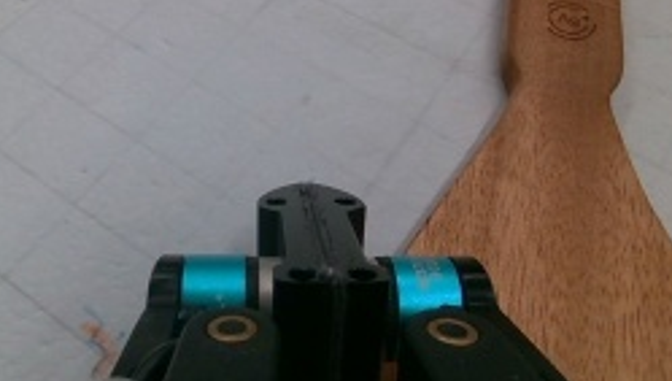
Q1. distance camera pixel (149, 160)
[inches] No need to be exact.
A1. 5 inches.

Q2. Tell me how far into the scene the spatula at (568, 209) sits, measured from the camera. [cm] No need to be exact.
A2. 11 centimeters.

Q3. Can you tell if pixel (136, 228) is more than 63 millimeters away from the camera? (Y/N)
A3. Y.

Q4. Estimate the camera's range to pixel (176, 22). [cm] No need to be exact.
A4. 14 centimeters.

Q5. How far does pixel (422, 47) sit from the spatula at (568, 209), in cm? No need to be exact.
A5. 5 centimeters.

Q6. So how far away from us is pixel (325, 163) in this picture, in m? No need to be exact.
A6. 0.13 meters.

